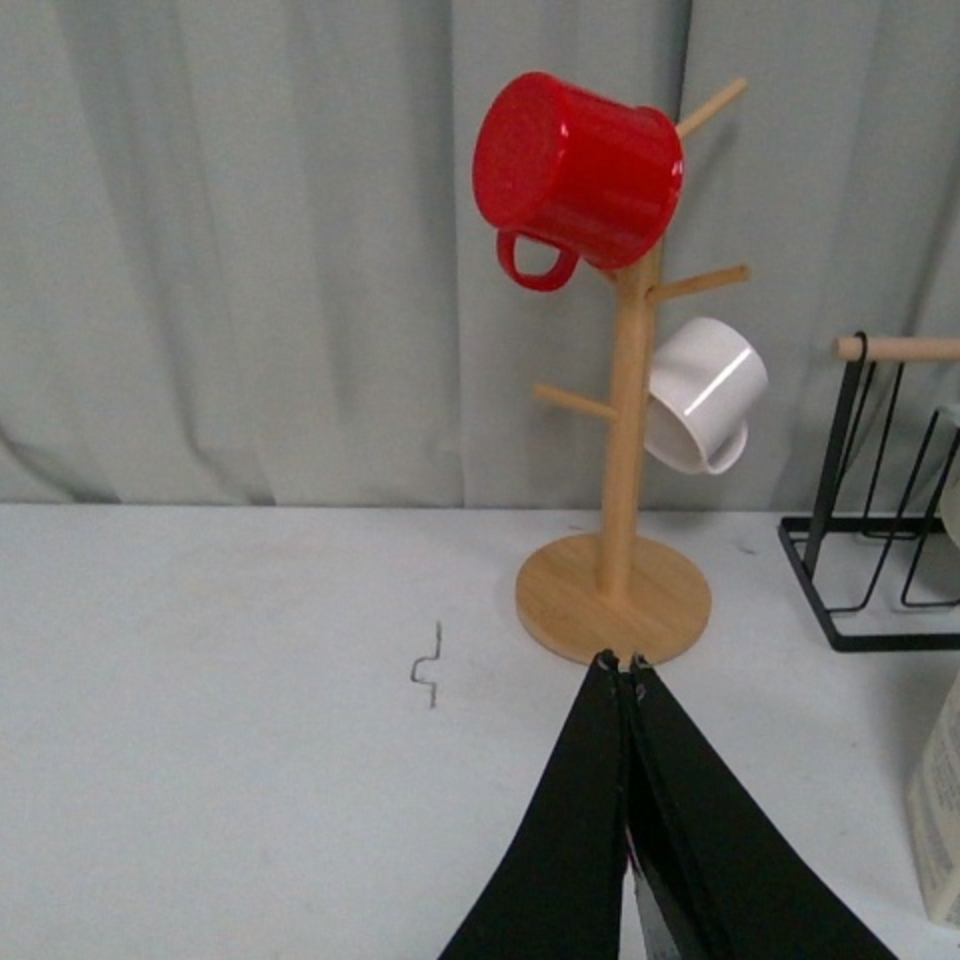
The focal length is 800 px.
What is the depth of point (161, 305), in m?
0.50
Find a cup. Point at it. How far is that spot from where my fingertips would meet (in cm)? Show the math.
Where the fingertips would meet: at (602, 661), depth ≈ 10.2 cm
Cup: at (579, 171), depth ≈ 31.8 cm
Ahead = object depth − fingertip depth = 31.8 − 10.2 = 21.6 cm
Right of the fingertips ≈ 1.0 cm
Down from the fingertips ≈ -15.0 cm
Total distance = √(ahead² + right² + down²) = √(21.6² + 1.0² + (-15.0)²) = 26.3 cm
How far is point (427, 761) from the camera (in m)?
0.42
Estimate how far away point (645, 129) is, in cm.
33.6
